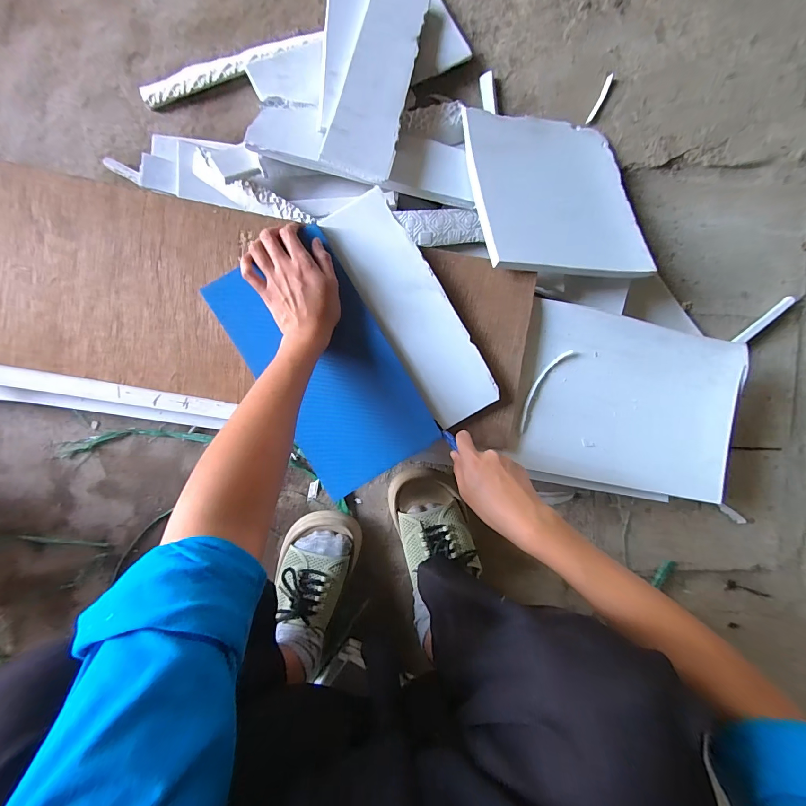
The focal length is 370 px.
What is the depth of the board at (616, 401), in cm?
48.1
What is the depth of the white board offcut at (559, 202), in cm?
47.5
